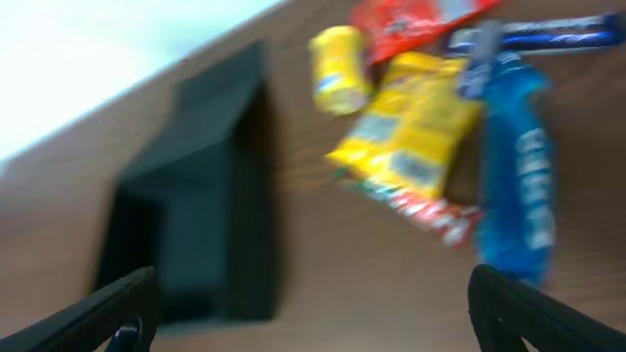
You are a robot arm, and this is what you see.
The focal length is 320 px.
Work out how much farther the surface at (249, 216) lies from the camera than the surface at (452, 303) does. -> approximately 4 in
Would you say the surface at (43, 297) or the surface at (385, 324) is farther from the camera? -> the surface at (43, 297)
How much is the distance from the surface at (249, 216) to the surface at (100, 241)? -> approximately 8 in
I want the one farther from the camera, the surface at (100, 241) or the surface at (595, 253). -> the surface at (100, 241)
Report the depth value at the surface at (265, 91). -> approximately 17 in
